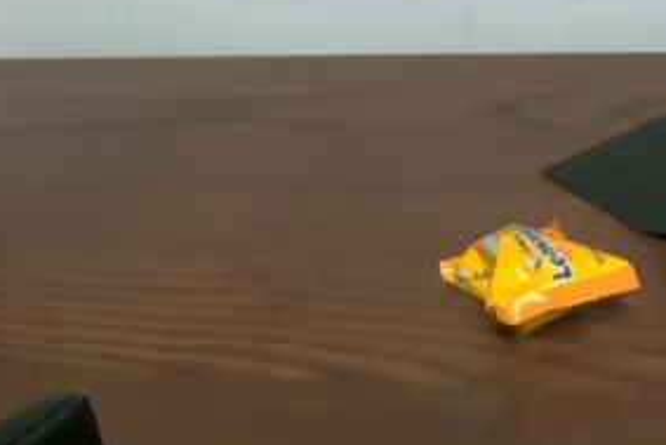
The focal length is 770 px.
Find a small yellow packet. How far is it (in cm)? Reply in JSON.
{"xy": [525, 271], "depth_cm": 32.5}
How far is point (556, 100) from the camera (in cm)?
54.3
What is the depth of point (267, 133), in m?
0.526
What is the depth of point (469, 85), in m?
0.571
